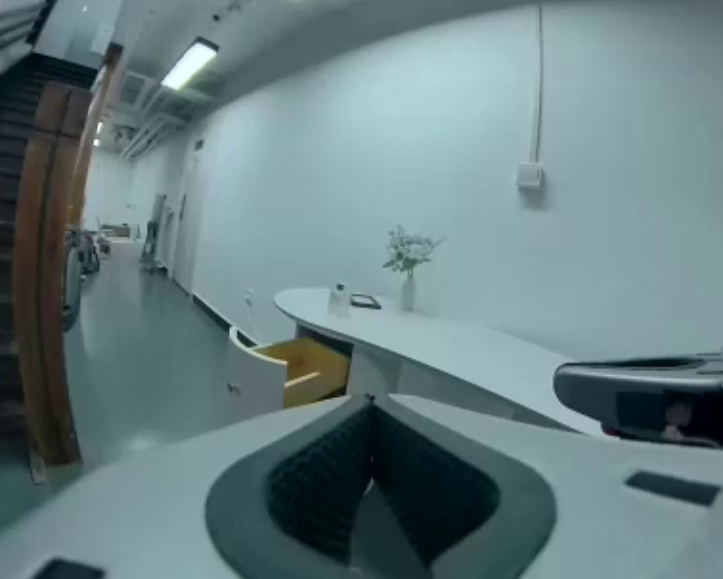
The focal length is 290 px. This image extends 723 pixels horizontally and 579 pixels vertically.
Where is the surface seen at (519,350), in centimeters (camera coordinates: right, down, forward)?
(47.8, 19.4, 81.6)

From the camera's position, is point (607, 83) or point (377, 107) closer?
point (607, 83)

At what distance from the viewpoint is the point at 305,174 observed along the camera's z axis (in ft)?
5.530

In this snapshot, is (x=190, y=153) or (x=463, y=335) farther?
(x=190, y=153)

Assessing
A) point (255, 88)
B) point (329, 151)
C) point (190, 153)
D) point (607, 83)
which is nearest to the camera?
point (607, 83)

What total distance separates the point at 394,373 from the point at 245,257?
5.316 ft

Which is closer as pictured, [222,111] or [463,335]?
[463,335]

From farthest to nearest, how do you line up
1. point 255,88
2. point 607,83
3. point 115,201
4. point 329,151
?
point 115,201 > point 255,88 > point 329,151 > point 607,83

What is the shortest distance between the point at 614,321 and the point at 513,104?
89.2 cm

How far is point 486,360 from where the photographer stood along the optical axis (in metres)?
0.699

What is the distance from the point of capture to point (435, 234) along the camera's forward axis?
116.5cm

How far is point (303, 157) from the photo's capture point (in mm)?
1702

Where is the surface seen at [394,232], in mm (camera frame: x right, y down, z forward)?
(124, -211, 1043)

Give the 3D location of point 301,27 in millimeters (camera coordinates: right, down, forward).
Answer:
(-489, -2065, 1726)

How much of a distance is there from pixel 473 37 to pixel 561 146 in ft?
2.318

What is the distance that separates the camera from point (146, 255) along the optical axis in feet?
11.442

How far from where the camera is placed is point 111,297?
2293mm

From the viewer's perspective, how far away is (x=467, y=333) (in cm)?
92.7

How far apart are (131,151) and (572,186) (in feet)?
18.644

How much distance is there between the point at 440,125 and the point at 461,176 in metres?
0.279

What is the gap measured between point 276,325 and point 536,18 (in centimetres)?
219.3

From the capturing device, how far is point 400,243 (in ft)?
3.407

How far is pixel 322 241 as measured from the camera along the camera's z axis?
1583mm
